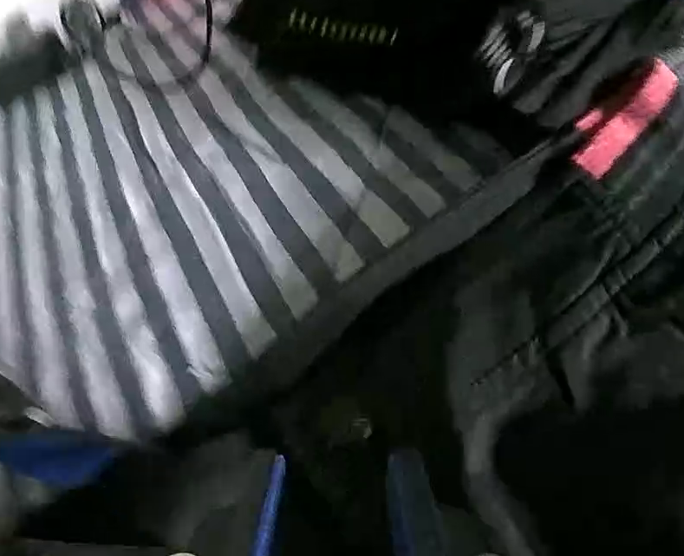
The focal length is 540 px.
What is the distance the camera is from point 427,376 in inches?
6.69

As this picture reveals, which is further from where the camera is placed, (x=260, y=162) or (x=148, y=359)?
(x=260, y=162)

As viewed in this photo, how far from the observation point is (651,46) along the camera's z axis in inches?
7.12

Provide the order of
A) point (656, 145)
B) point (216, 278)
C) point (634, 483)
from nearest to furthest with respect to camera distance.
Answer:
point (634, 483), point (656, 145), point (216, 278)

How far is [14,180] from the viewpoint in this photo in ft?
1.038

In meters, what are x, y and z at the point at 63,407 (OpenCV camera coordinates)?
(-0.120, 0.054, 0.204)

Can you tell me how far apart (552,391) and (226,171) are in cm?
19.1

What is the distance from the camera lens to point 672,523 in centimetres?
12.1

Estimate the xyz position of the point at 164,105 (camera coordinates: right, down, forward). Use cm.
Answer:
(-11.3, -11.3, 32.1)

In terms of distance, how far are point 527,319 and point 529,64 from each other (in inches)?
3.60

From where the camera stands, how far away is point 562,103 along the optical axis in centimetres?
18.7

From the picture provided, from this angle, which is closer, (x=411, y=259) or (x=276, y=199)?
(x=411, y=259)

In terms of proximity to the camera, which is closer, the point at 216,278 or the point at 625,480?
the point at 625,480

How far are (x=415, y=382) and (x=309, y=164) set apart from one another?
13.4 cm

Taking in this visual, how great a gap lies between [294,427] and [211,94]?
22.8cm

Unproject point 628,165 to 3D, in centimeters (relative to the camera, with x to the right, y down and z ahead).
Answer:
(10.9, -4.5, 18.2)

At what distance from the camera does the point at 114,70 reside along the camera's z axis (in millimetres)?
370

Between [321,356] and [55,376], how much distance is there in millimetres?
125

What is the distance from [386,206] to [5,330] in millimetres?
201

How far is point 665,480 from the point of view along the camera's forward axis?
0.129 m

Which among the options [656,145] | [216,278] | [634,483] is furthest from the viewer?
[216,278]

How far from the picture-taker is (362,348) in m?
0.186

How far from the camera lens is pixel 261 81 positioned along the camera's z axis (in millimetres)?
315
